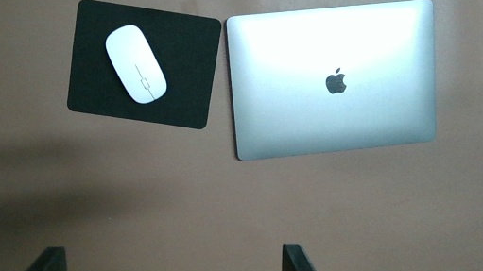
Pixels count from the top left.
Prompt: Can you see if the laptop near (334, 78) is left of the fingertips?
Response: No

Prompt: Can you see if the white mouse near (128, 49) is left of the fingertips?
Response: Yes

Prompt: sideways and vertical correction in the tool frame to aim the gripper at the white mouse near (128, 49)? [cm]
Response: 8.9cm to the left; 12.3cm up

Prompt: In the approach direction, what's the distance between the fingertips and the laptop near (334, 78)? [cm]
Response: 37.9cm

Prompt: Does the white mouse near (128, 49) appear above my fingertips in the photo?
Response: Yes

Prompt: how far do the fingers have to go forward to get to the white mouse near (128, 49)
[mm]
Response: 353mm

